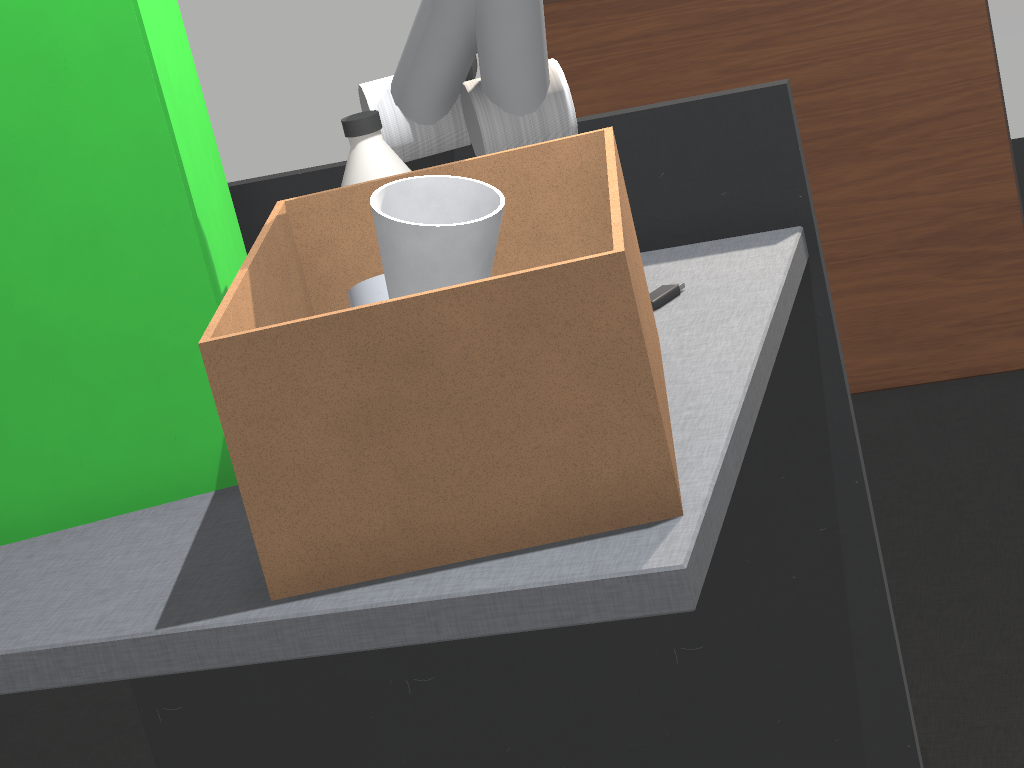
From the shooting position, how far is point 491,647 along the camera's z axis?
214.5cm

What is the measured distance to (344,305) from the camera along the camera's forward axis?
5.594ft

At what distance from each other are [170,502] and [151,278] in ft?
0.545

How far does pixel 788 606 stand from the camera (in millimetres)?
2063

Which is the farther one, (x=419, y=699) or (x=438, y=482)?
(x=419, y=699)

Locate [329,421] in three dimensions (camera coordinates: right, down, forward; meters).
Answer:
(-0.110, 0.023, 1.339)

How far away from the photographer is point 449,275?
1481 millimetres

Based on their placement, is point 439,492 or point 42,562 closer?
point 439,492

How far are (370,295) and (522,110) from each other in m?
0.274

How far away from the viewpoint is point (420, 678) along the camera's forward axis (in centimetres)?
217.4

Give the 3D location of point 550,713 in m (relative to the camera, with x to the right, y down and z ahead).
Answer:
(0.037, 0.319, 2.156)

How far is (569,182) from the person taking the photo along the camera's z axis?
5.485 feet

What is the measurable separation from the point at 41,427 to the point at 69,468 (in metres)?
0.036

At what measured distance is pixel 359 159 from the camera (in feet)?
5.620

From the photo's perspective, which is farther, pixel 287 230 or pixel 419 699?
pixel 419 699

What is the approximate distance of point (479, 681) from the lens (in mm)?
2161

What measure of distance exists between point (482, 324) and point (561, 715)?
35.86 inches

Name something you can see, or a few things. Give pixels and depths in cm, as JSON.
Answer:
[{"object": "cup", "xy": [435, 245], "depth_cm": 146.6}]
